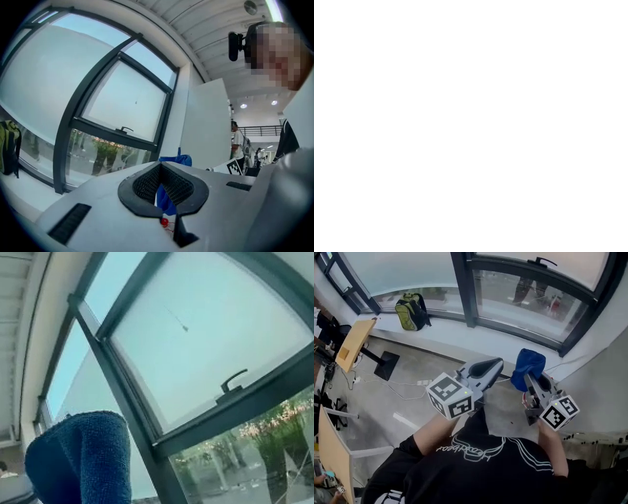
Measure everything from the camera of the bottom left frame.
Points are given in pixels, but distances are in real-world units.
The spot at pixel (x=6, y=318) and the spot at pixel (x=211, y=487) are two hundred thirty-four centimetres apart.
The scene depth at the spot at pixel (x=240, y=346) is sixty-seven centimetres.
The spot at pixel (x=74, y=388) has a depth from the camera of one hundred forty-six centimetres.
In the depth comparison of the spot at pixel (x=1, y=326) and the spot at pixel (x=211, y=487), the closer one is the spot at pixel (x=211, y=487).
